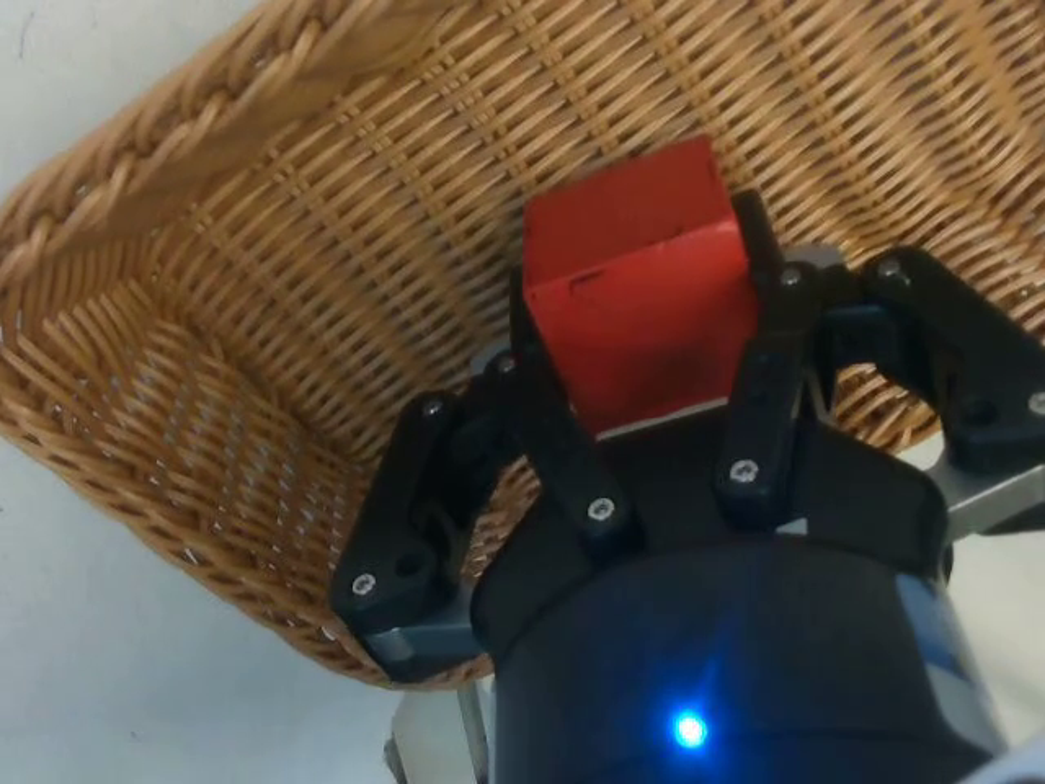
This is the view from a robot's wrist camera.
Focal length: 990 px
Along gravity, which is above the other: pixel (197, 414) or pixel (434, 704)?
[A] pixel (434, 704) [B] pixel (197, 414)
[B] pixel (197, 414)
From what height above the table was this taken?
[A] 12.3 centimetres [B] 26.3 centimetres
[B] 26.3 centimetres
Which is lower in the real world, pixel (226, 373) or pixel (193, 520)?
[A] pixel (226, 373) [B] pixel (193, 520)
[A] pixel (226, 373)
